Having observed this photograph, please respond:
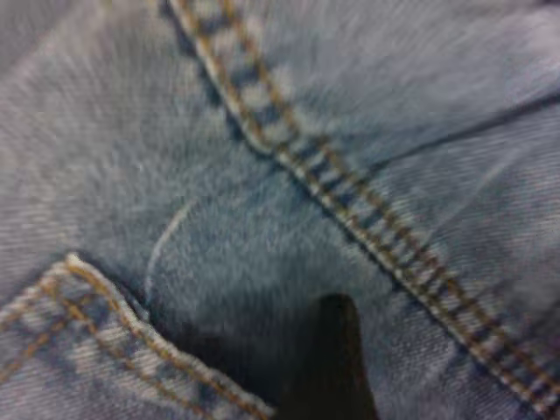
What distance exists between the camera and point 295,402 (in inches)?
3.26

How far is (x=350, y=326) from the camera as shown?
4.28 inches

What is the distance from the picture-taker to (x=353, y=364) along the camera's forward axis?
0.311 feet

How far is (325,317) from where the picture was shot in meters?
0.115
